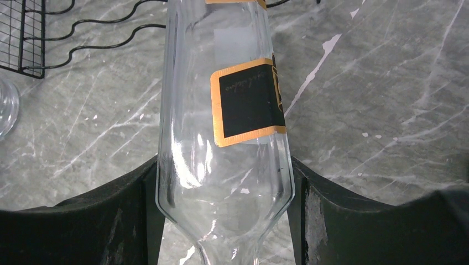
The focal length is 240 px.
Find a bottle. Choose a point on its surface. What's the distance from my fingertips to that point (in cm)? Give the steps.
Where the fingertips would meet: at (229, 161), depth ~ 14.9 cm
Bottle: at (225, 187), depth ~ 10.7 cm
Forward = object depth - fingertip depth = 10.7 - 14.9 = -4.2 cm
Right of the fingertips ~ 0.0 cm
Down from the fingertips ~ 0.6 cm
Distance = sqrt(forward**2 + right**2 + down**2) = sqrt((-4.2)**2 + 0.0**2 + 0.6**2) = 4.2 cm
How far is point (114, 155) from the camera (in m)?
0.279
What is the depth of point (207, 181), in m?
0.107
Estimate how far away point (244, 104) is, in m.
0.118
